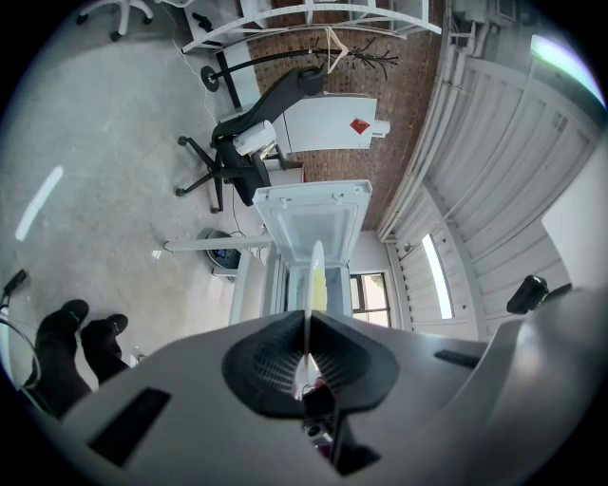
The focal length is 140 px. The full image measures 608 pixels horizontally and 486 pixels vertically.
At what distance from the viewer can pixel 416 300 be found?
221.1cm

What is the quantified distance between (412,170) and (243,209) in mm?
2488

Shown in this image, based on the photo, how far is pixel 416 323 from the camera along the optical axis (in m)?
2.085

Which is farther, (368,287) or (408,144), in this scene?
(368,287)

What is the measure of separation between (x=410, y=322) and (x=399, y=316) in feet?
0.874

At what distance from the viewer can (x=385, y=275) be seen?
10.367ft

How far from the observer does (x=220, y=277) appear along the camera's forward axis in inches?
43.19

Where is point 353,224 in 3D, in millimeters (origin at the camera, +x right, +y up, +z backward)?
(121, 41, -339)

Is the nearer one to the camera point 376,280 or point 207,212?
point 207,212

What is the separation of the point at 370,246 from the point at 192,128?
3.885 m

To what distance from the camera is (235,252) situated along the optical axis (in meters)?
1.182

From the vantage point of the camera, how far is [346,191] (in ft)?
0.870

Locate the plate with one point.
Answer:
(313, 275)

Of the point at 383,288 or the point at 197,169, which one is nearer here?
the point at 197,169

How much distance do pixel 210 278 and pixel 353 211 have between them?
113.3 cm

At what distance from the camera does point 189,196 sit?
2.588ft

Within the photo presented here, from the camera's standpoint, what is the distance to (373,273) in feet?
10.649

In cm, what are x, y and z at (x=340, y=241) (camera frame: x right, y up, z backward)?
(10.4, -0.2, -40.4)
